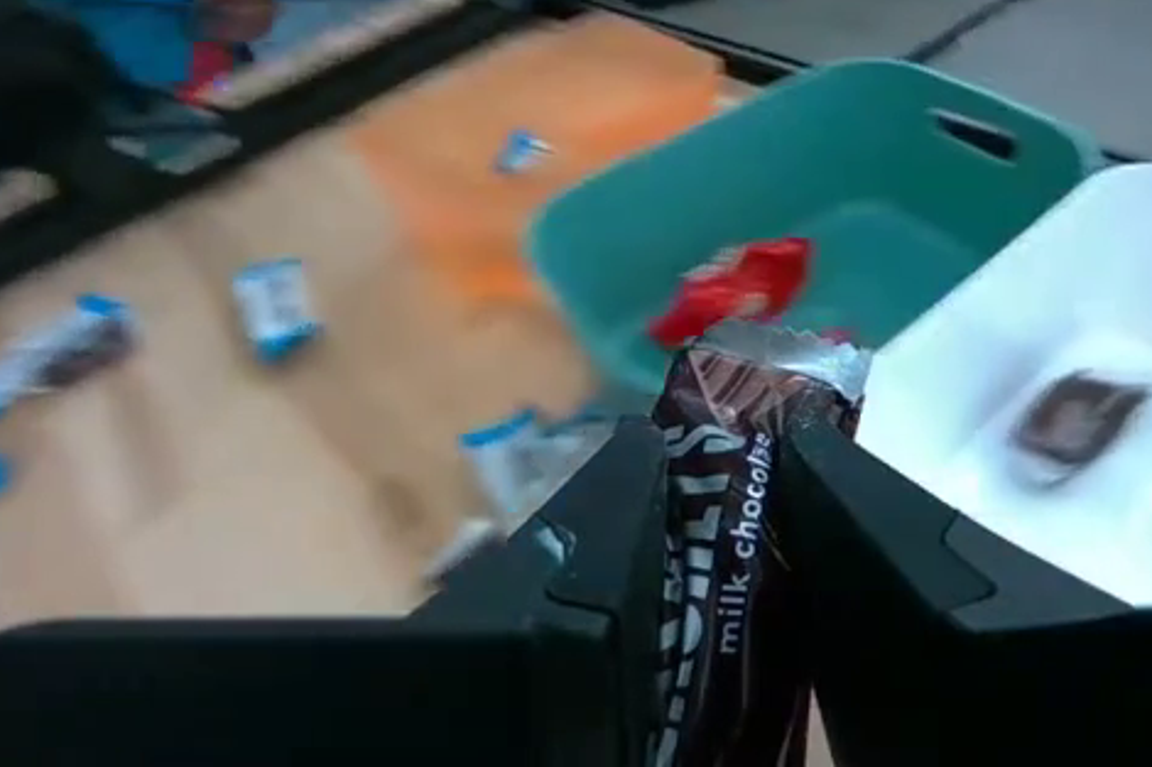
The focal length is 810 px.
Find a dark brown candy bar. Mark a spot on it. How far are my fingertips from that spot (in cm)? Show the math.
Where the fingertips would meet: at (739, 459), depth ≈ 10.9 cm
Dark brown candy bar: at (1087, 408), depth ≈ 29.8 cm
Ahead = object depth - fingertip depth = 29.8 - 10.9 = 18.9 cm
Right of the fingertips ≈ 14.9 cm
Down from the fingertips ≈ 1.3 cm
Distance = sqrt(ahead^2 + right^2 + down^2) = sqrt(18.9^2 + 14.9^2 + 1.3^2) = 24.1 cm
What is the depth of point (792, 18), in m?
2.530
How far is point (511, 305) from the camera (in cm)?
42.1
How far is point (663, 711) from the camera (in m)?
0.087
